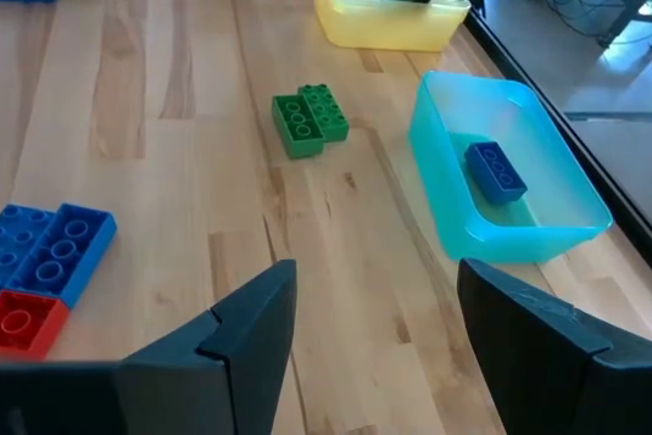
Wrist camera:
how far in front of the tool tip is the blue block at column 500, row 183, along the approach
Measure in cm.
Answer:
26.3 centimeters
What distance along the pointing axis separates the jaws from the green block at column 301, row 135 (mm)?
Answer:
260 millimeters
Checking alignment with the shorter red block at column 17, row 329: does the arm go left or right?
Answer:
left
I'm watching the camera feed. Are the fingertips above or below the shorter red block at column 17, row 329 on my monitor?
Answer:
above
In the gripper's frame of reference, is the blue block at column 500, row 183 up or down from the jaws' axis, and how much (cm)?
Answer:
down: 4.9 centimeters
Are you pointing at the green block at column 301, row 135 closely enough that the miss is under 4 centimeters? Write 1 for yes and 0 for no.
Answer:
0
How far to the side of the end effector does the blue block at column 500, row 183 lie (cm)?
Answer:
right: 12.9 centimeters
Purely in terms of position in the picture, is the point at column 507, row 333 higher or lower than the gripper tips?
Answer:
lower
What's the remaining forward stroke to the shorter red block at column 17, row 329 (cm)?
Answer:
8.2 centimeters
